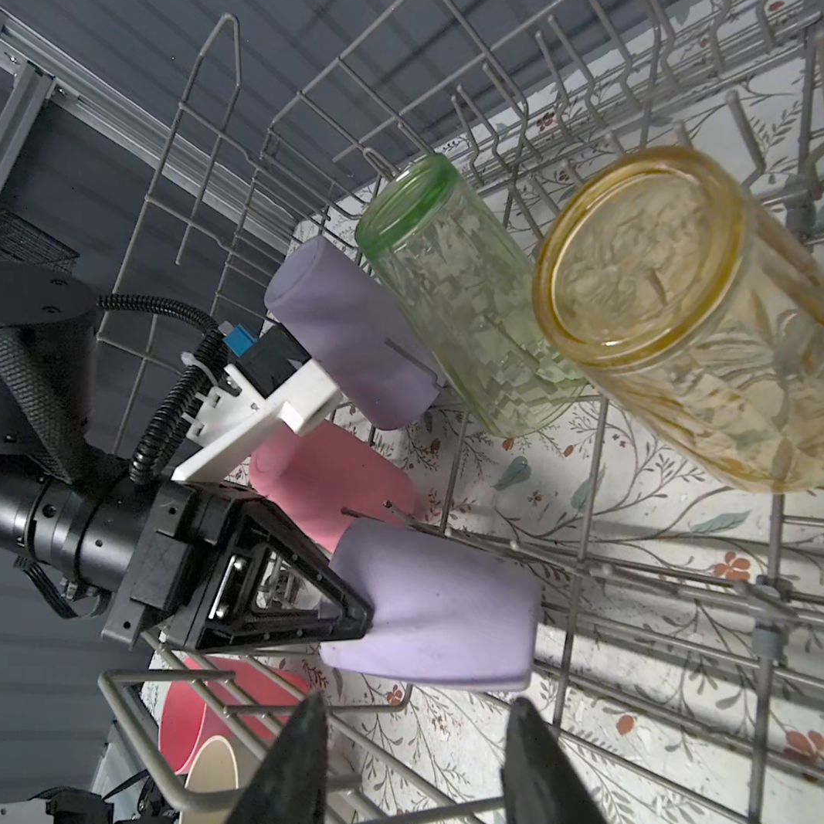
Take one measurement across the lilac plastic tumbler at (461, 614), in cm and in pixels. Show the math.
Actual span ≈ 8.7 cm
Edges: (363, 595), (535, 629)
Span in the image = √((535 - 363)² + (629 - 595)²) = 175 px
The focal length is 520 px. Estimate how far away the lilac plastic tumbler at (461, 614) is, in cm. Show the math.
Depth = focal length · actual span / span in the image = 520 · 8.7 / 175 = 25.9 cm
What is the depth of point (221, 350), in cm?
24.6
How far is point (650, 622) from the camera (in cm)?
27.7
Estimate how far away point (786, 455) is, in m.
0.193
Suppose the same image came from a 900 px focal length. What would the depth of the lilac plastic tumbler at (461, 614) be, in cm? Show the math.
Depth = focal length · actual span / span in the image = 900 · 8.7 / 175 = 44.7 cm
